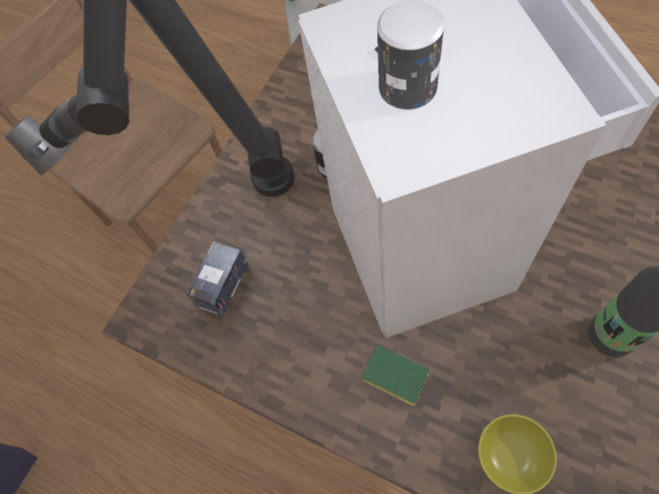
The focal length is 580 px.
**Question:** In three-dimensional space, how far apart are the can at (409,53) and the sponge at (395,375)? Measure in centimetres.
**Answer:** It comes to 65 cm.

**Question:** In three-dimensional space, how far apart are the bowl at (517,454) and point (143,370)? Measure in centimetres.
**Answer:** It comes to 140 cm.

**Question:** In three-dimensional space, how far apart are the cup at (30,137) and point (163,284)? Measure in centimetres.
**Answer:** It comes to 39 cm.

**Question:** In three-dimensional space, how far apart are point (355,440) and point (280,188)? Measure in centimetres.
**Answer:** It comes to 56 cm.

**Question:** In three-dimensional space, how far apart are point (399,73) and point (62,249)? Measure in centimetres.
**Answer:** It comes to 197 cm.

**Question:** The can at (409,53) — depth? Measure in centimetres.
**Answer:** Roughly 63 cm.

**Question:** Which is the closer of the two, point (143,370) or the sponge at (395,375)?
**Answer:** It's the sponge at (395,375).

**Question:** From the camera's point of view, is the cup at (30,137) more than 50 cm away? Write 1 for yes and 0 for no.
**Answer:** 1

